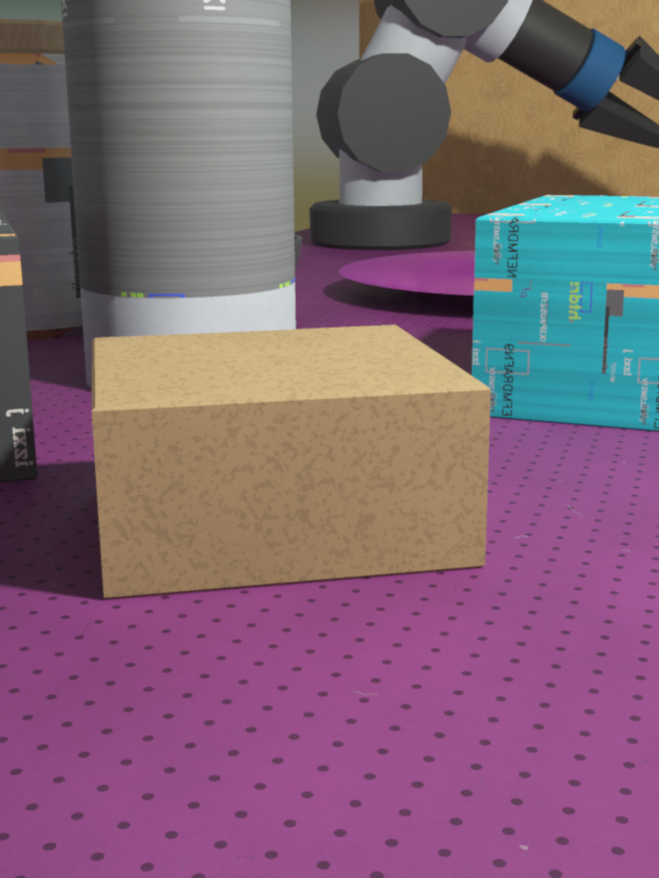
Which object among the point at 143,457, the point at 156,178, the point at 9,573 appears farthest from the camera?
the point at 156,178

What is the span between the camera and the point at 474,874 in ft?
0.531

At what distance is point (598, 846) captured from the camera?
16.8 centimetres

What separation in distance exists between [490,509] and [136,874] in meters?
0.173

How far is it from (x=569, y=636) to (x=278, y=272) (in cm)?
24.6

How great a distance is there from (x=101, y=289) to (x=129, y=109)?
0.069 m

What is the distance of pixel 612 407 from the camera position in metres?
0.392

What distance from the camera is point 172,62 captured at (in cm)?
40.4

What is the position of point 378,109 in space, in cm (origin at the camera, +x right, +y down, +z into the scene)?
(4.0, -26.7, 91.7)

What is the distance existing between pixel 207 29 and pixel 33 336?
8.29 inches

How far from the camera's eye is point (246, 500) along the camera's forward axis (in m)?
0.256

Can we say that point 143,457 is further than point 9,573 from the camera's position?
No

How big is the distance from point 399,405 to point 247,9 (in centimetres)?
21.8

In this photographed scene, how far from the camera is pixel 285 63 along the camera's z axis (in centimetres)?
43.4

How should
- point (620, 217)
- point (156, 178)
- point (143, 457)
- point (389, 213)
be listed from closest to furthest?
1. point (143, 457)
2. point (620, 217)
3. point (156, 178)
4. point (389, 213)

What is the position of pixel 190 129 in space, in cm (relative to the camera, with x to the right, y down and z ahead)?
(-5.0, -11.2, 41.1)

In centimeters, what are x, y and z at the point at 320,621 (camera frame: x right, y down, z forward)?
(-0.2, 3.9, 24.4)

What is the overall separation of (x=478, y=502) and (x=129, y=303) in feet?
0.687

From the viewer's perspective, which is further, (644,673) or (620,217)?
(620,217)

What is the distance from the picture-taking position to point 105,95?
1.356ft

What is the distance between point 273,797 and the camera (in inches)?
7.11

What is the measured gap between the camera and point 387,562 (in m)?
0.267
